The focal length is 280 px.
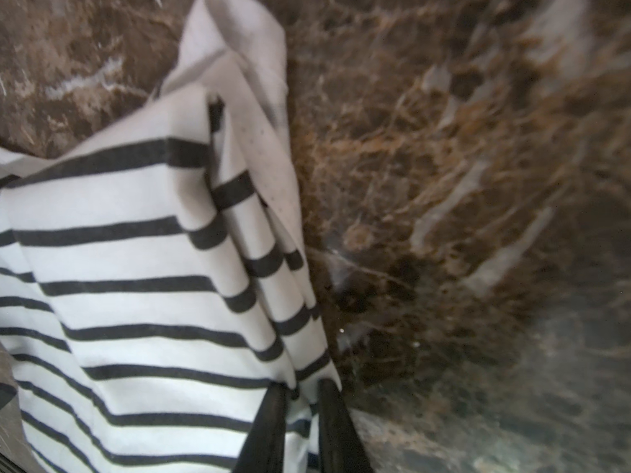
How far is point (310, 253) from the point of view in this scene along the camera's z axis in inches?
3.31

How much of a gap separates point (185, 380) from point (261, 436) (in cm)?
4.6

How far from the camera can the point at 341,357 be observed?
9.2 cm

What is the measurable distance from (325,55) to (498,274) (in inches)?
2.46

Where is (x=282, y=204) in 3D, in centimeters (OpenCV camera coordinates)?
(-0.9, -0.8, 7.4)

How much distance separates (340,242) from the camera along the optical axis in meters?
0.079

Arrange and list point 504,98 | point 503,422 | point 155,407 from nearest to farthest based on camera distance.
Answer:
1. point 504,98
2. point 503,422
3. point 155,407

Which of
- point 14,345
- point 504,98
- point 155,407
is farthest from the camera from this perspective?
point 14,345

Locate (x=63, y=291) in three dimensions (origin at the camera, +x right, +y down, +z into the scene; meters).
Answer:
(-0.090, 0.018, 0.095)

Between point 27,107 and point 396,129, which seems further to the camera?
point 27,107

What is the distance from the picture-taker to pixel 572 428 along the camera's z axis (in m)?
0.072

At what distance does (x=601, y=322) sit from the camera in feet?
0.207

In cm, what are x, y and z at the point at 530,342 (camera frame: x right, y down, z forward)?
(5.1, 2.3, 7.0)

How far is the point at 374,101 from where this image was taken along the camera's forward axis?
0.066 metres

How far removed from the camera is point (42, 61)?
0.332 ft

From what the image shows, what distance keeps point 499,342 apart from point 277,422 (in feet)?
0.196

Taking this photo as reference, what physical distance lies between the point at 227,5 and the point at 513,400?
11.8 cm

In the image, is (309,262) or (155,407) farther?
(155,407)

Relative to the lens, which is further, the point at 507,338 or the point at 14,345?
the point at 14,345

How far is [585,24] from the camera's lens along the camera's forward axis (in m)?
0.051

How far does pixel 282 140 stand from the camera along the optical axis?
0.073 metres

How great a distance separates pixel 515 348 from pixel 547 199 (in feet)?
0.113

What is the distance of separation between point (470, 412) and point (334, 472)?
44 millimetres
